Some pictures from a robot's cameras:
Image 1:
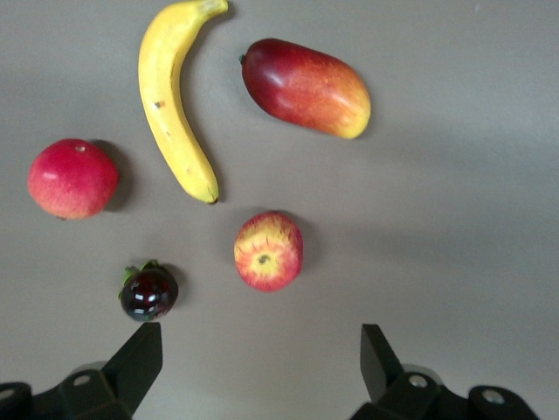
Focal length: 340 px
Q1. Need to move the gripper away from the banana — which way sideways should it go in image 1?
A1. Right.

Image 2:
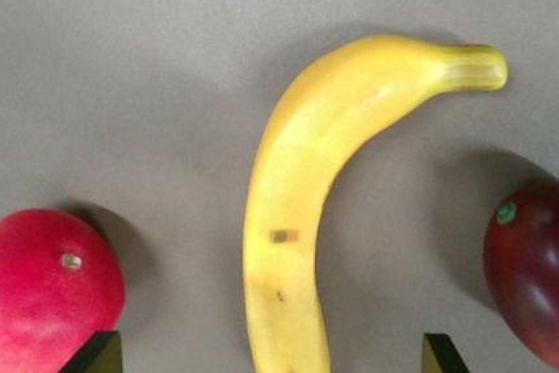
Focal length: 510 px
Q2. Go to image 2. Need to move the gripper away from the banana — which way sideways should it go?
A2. Left.

